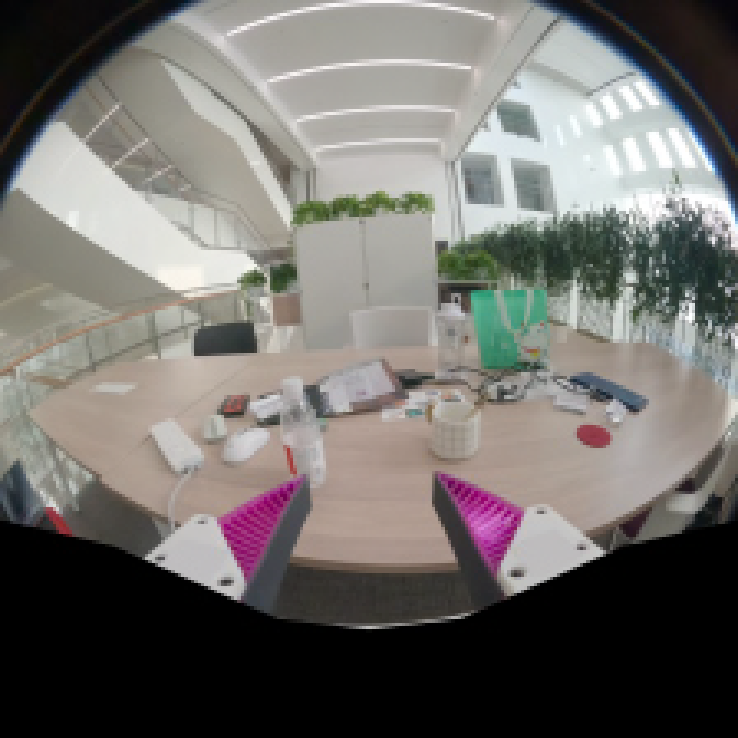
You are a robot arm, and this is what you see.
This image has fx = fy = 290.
Is it the spot at pixel (334, 232) or the large oval wooden table at (364, 489) that's farther from the camera?
=> The spot at pixel (334, 232)
Is it the book at (357, 390) or the spot at pixel (166, 261) that's farther from the camera?
=> The spot at pixel (166, 261)
Is it the spot at pixel (344, 271) or the green bag at (502, 327) that's farther from the camera?
=> The spot at pixel (344, 271)
Is it the spot at pixel (126, 337) or the spot at pixel (245, 400) that's farther from the camera?
=> The spot at pixel (126, 337)
